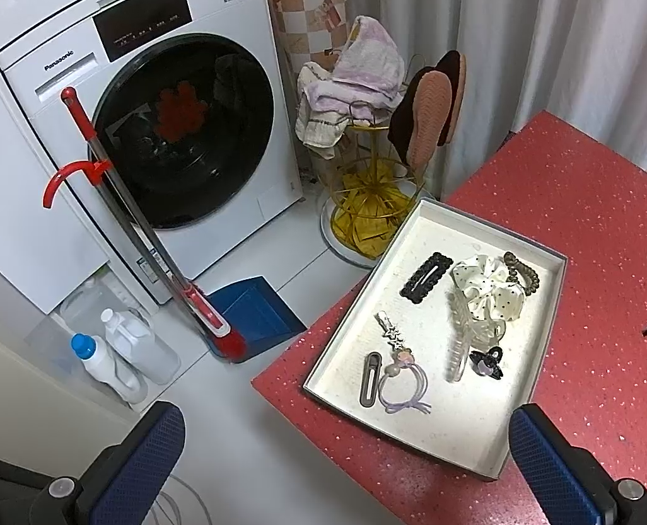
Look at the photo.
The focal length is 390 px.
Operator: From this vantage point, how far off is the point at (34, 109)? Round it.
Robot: Maybe 56 cm.
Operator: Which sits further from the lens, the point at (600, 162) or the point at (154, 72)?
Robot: It's the point at (154, 72).
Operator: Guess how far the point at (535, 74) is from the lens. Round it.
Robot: The point at (535, 74) sits about 71 cm away.
